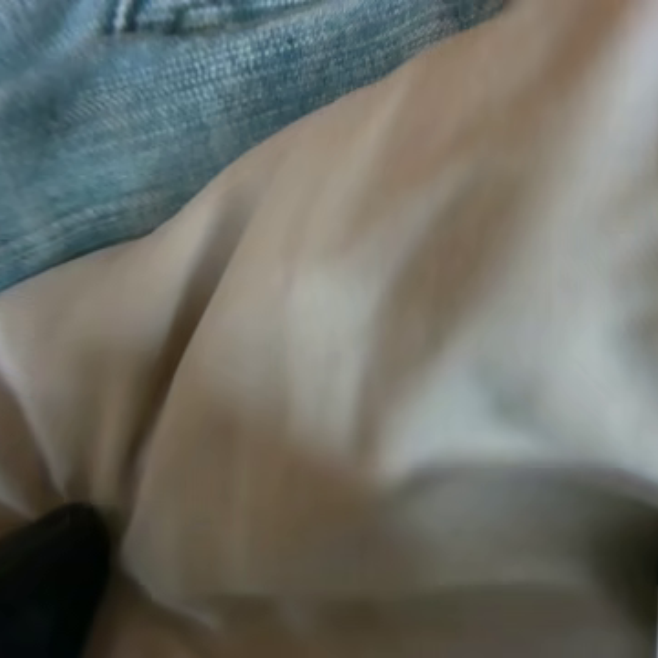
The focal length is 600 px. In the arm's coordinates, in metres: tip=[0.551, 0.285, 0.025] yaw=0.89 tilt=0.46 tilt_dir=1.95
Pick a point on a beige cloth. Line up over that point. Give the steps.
Beige cloth: at (554, 307)
Spot straight below the gripper: (382, 541)
Offset right in the image ≈ 0.020 m
Offset up in the image ≈ 0.038 m
Image right, in the arm's axes = (cos(yaw), sin(yaw)) = (cos(0.89), sin(0.89)) = (0.629, 0.777)
Image up, in the arm's axes = (-sin(yaw), cos(yaw)) = (-0.777, 0.629)
Move = offset right × image right + offset up × image up = 0.020 × (0.629, 0.777) + 0.038 × (-0.777, 0.629) = (-0.017, 0.039) m
Target = tip + move = (0.551, 0.285) + (-0.017, 0.039) = (0.534, 0.324) m
Length of the move = √((-0.017)² + 0.039²) = 0.043 m
Lined up already (within 0.02 m)? 0.043 ≥ 0.02, so no
